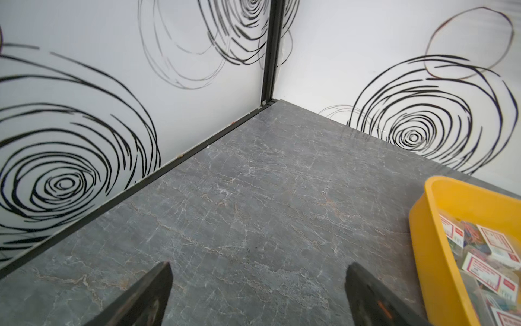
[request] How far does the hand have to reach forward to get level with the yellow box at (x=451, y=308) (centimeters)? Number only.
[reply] 3.5
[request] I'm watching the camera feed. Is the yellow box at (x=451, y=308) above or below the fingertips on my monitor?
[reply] below
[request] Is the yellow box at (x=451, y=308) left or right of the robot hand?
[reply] right
